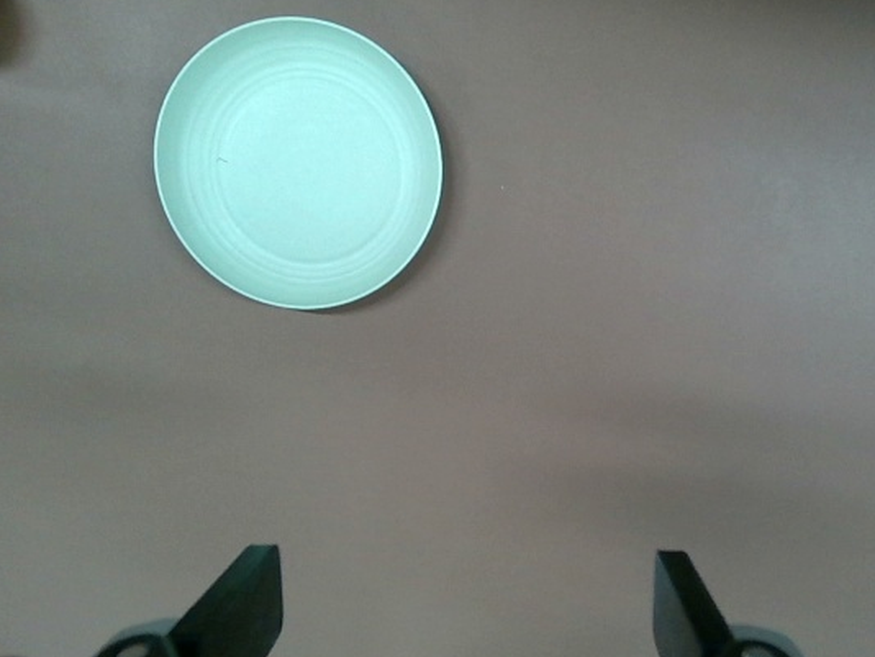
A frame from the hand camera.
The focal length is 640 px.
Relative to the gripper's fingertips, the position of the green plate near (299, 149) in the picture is higher.
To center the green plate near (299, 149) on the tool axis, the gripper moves 16 cm left and 17 cm up.
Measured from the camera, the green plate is 52 cm away.
